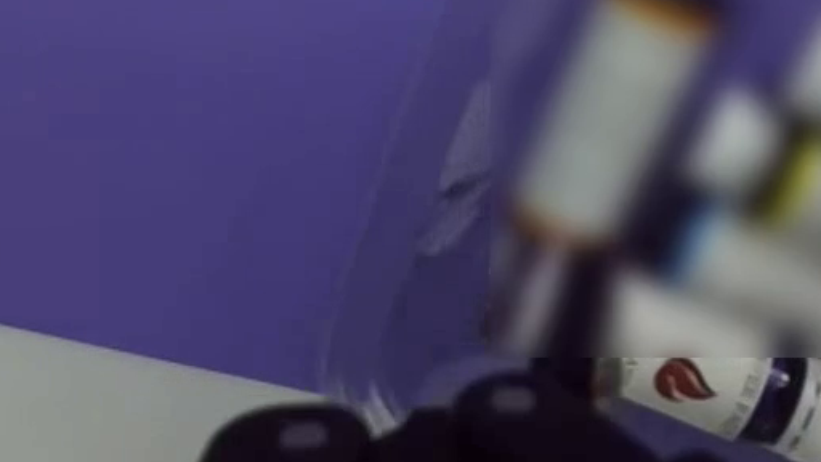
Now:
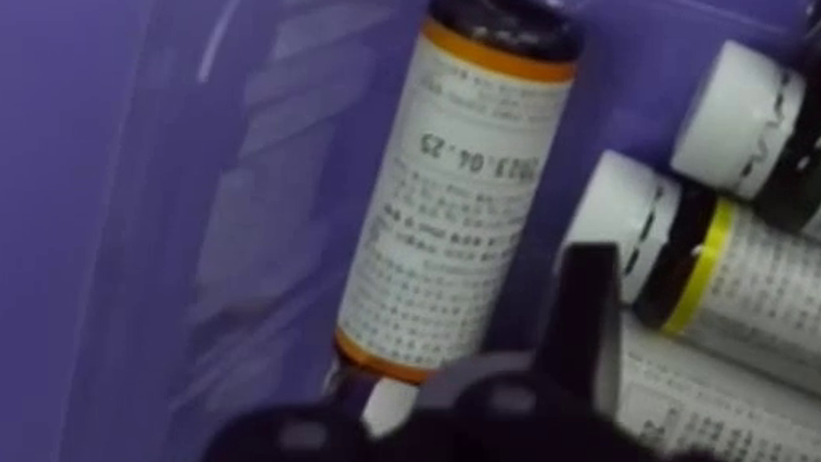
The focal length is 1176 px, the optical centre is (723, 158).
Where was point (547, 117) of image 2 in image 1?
[691, 54]
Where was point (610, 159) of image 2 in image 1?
[732, 92]
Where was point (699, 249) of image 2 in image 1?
[792, 167]
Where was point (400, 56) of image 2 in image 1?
[588, 3]
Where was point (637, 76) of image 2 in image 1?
[756, 28]
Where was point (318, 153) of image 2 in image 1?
[506, 66]
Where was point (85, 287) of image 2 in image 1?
[316, 152]
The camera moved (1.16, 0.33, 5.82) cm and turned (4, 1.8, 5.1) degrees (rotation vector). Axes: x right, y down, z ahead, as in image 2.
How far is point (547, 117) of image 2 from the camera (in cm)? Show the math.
In image 1: (691, 54)
Lens distortion: small
Without the rotation = (691, 54) rotated by (-4, -1.8, -5.1) degrees = (649, 141)
Parallax in x = 649 - 547 = 102 px
Pixels from centre = 649 - 723 = -74 px
Depth = (focal length · move right - pixels from centre · move ahead) / parallax = (1176 · 1.16 - (-74) · 5.82) / 102 = (1364.16 - (-430.68)) / 102 = 1794.84 / 102 = 17.6 cm
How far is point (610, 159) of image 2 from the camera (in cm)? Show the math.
In image 1: (732, 92)
Lens distortion: small
Without the rotation = (732, 92) rotated by (-4, -1.8, -5.1) degrees = (693, 175)
Parallax in x = 693 - 610 = 83 px
Pixels from centre = 693 - 723 = -30 px
Depth = (focal length · move right - pixels from centre · move ahead) / parallax = (1176 · 1.16 - (-30) · 5.82) / 83 = (1364.16 - (-174.6)) / 83 = 1538.76 / 83 = 18.5 cm
